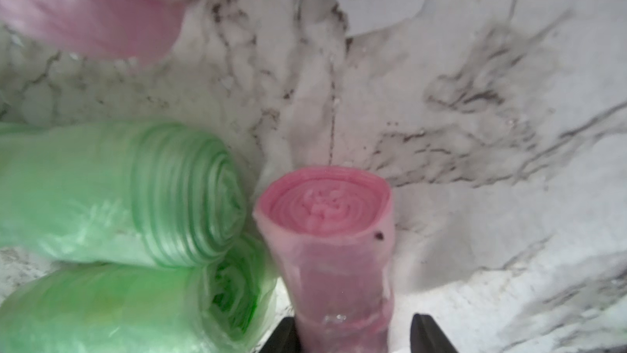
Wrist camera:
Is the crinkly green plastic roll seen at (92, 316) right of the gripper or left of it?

In this image, the crinkly green plastic roll seen at (92, 316) sits on the gripper's left.

